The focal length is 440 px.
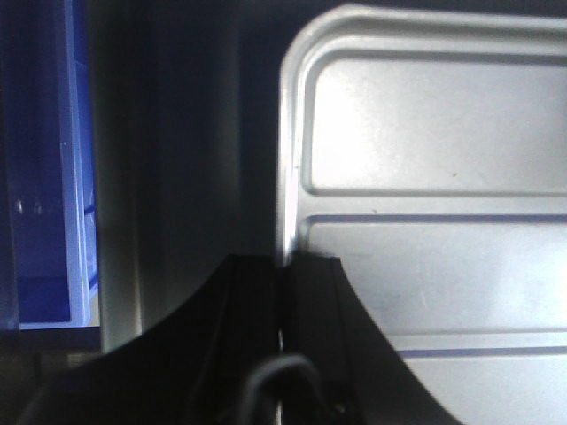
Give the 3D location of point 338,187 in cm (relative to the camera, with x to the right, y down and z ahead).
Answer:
(1.7, -0.1, 11.4)

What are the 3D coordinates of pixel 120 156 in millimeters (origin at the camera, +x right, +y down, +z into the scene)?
(-47, -11, 134)

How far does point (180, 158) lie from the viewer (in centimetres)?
13.6

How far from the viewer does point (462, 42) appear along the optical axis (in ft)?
0.374

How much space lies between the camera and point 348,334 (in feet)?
0.275

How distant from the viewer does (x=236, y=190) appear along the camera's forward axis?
138 mm

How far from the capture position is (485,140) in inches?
4.33

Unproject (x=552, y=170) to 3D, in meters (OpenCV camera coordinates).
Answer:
(0.072, -0.006, 0.115)

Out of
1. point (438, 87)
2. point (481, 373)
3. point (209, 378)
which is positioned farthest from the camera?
point (481, 373)

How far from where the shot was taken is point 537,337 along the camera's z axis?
134 mm

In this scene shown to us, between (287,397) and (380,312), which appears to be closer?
(287,397)

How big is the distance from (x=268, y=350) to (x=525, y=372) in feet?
0.329

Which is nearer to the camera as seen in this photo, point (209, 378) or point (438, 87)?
point (209, 378)

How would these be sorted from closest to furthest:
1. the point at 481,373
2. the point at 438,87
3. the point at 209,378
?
1. the point at 209,378
2. the point at 438,87
3. the point at 481,373

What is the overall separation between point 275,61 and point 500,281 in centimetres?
9.0

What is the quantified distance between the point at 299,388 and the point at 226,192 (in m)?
0.073

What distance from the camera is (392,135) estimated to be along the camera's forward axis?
0.360ft

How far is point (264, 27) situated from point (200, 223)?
0.063 m

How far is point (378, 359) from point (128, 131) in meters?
0.096

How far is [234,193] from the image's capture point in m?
0.138

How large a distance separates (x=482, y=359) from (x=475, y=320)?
0.015 m

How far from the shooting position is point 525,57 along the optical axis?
0.115 metres

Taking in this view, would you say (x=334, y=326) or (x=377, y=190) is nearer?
(x=334, y=326)
